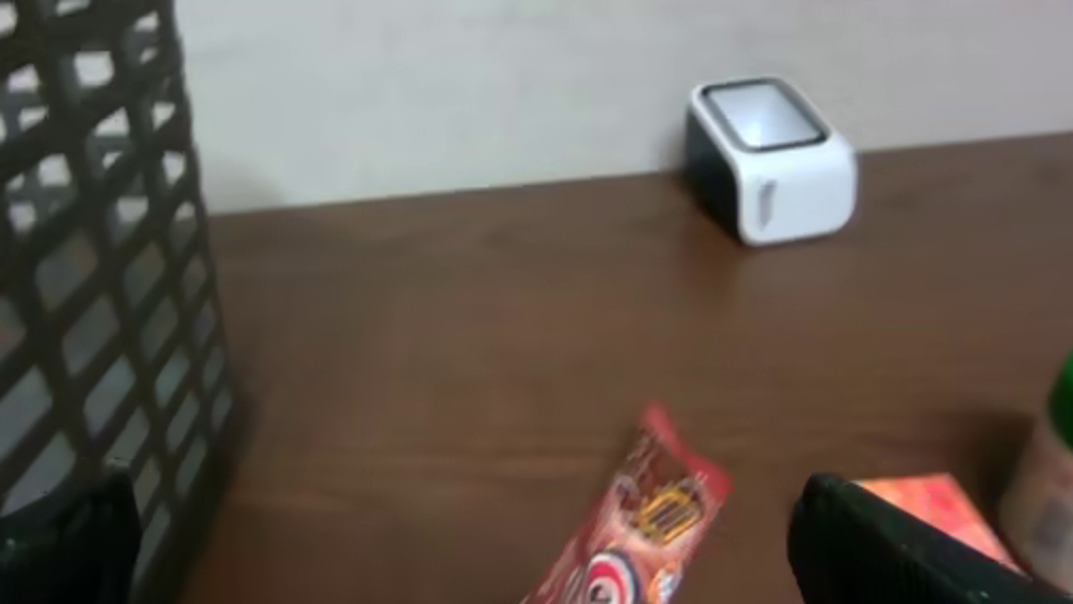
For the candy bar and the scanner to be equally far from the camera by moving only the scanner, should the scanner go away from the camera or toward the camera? Toward the camera
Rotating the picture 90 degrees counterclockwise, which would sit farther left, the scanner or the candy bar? The scanner
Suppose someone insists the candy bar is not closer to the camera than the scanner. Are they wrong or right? Wrong
